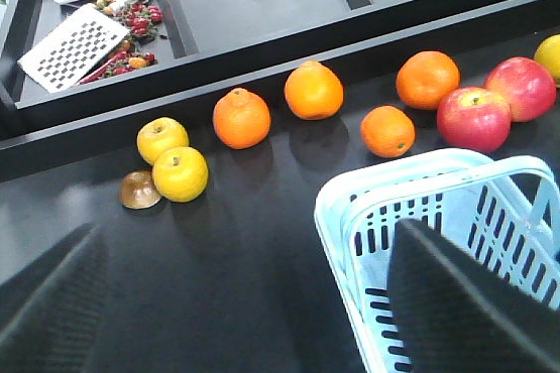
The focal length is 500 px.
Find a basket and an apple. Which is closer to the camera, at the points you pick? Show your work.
Basket: at (415, 192), depth ~ 39.1 cm
Apple: at (527, 85), depth ~ 68.0 cm
Compare the depths: 39.1 < 68.0
Closer: basket
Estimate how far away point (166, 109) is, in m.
0.824
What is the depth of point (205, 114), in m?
0.849
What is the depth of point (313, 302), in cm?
59.2
